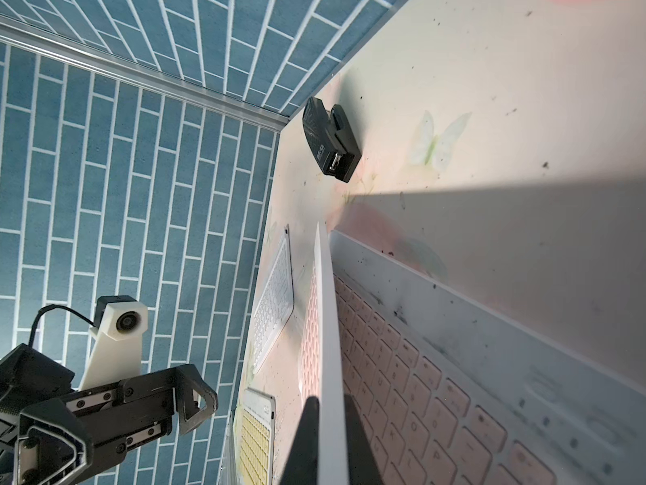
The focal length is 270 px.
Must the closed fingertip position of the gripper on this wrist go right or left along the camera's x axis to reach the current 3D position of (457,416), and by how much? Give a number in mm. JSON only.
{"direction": "right", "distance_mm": 58}

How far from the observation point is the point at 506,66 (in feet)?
0.428

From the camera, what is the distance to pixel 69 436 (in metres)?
0.181

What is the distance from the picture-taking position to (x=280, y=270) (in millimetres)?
458

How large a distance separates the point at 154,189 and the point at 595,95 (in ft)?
2.260

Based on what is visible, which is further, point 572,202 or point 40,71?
point 40,71

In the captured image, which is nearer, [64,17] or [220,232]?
[64,17]

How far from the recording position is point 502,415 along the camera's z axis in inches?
3.98

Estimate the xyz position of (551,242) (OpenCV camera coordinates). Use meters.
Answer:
(0.085, 0.000, 0.101)

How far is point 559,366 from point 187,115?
70.8cm

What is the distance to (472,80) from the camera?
0.148 meters

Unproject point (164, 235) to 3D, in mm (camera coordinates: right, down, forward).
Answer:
(-359, -13, 617)

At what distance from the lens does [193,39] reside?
415 millimetres

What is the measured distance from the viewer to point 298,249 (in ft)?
1.256

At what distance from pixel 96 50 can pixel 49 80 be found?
0.341 ft

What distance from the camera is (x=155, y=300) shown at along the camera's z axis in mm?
627

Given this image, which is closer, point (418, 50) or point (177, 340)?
point (418, 50)

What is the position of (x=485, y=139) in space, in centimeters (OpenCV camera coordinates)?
(7.9, -4.7, 13.5)

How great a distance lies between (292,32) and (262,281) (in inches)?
16.15

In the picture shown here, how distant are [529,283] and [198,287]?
0.676 metres

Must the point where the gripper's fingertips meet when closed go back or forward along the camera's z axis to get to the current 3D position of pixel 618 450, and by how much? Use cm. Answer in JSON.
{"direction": "back", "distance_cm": 1.9}

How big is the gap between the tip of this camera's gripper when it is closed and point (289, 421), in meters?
0.274

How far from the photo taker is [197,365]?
677 mm

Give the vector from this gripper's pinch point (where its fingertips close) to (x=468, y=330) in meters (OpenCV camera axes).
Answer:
(0.064, -0.017, 0.027)

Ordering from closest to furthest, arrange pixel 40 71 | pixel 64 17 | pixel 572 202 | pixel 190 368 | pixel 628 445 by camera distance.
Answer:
pixel 628 445
pixel 572 202
pixel 190 368
pixel 64 17
pixel 40 71

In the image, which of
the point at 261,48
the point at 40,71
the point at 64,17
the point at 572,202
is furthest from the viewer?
the point at 40,71
